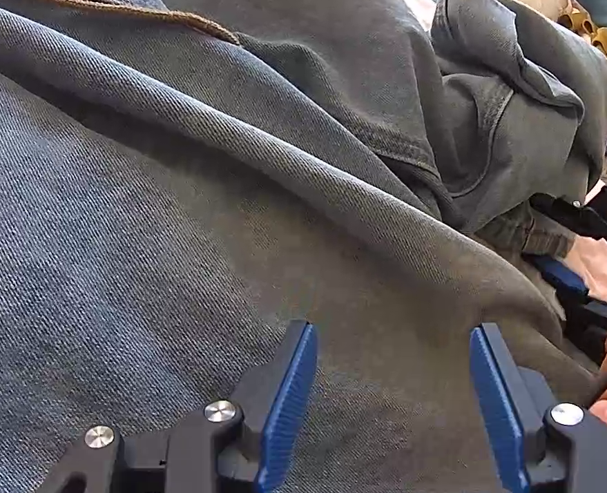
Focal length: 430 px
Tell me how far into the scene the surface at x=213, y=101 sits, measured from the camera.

approximately 152 millimeters

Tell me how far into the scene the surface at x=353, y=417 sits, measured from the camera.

approximately 146 millimeters

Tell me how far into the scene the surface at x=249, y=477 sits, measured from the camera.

approximately 71 millimeters

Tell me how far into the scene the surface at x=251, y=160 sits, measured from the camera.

approximately 137 millimeters

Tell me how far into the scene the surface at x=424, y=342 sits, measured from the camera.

approximately 171 millimeters

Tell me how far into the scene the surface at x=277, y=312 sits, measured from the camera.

approximately 138 millimeters

